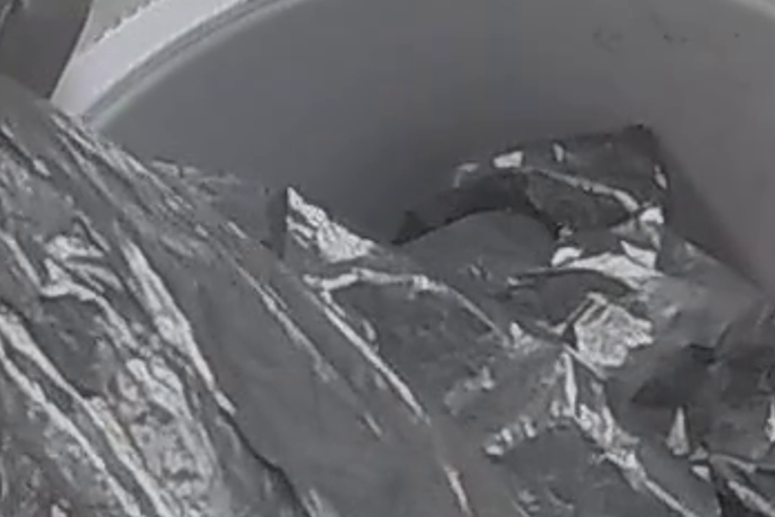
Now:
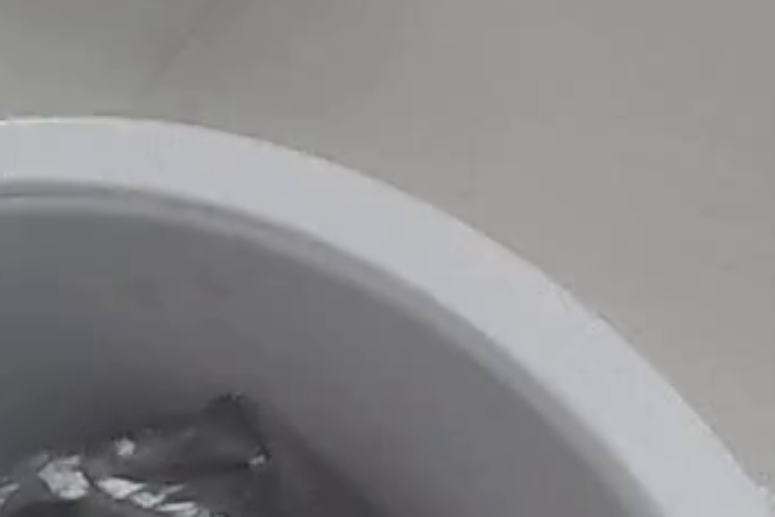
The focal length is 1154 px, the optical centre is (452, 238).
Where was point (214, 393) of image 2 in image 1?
[632, 120]
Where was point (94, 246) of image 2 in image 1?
out of view
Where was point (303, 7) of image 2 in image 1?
out of view
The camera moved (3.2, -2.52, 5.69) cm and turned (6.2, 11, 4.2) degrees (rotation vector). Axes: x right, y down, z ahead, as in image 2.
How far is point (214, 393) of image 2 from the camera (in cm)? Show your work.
Match in image 1: (632, 120)
Lens distortion: small
With the camera's turn undone = (632, 120) rotated by (-6.2, -11, -4.2) degrees = (404, 242)
Disparity in x = 404 - 214 = 190 px
Pixels from centre = 404 - 452 = -48 px
Depth = (focal length * move right - pixels from centre * move ahead) / disparity = (1154 * 3.2 - (-48) * 5.69) / 190 = (3692.8 - (-273.12)) / 190 = 3965.92 / 190 = 20.9 cm
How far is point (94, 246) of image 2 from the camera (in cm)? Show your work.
Match in image 1: out of view, so can't triangulate
Depth by eye ≈ 16.8 cm
